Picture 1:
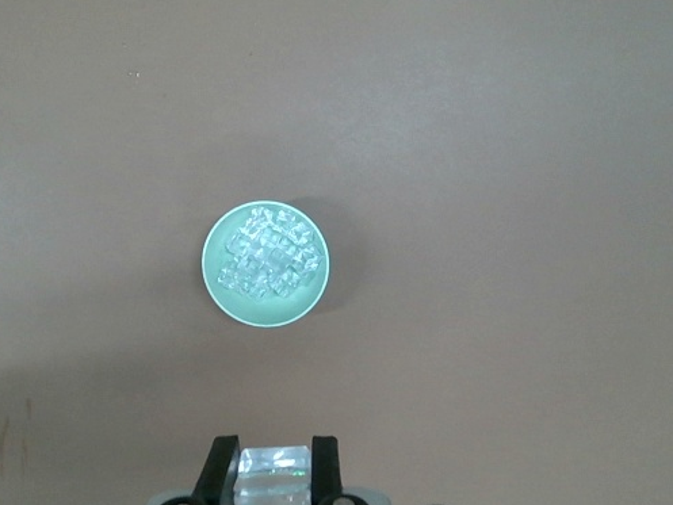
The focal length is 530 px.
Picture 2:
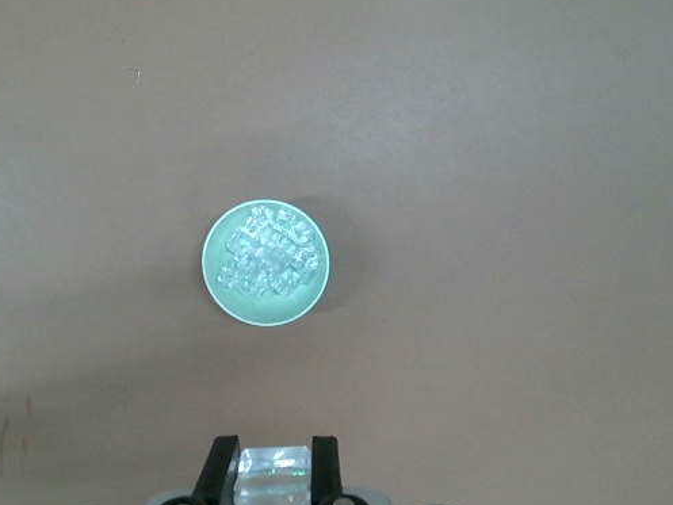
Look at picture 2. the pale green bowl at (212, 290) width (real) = 0.137 meters
